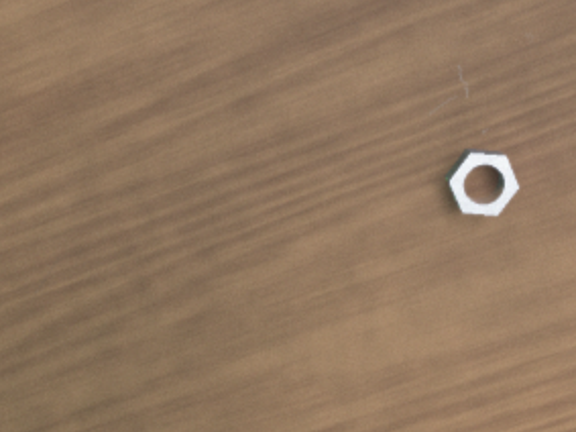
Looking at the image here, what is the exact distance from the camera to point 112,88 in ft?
0.926

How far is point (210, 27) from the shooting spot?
0.279 m

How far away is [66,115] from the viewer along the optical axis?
0.284 m

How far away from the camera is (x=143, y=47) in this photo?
0.280 meters

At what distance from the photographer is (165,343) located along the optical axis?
0.977ft

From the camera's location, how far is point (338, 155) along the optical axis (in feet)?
0.938

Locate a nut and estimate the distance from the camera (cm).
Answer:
[491,200], 28.2 cm
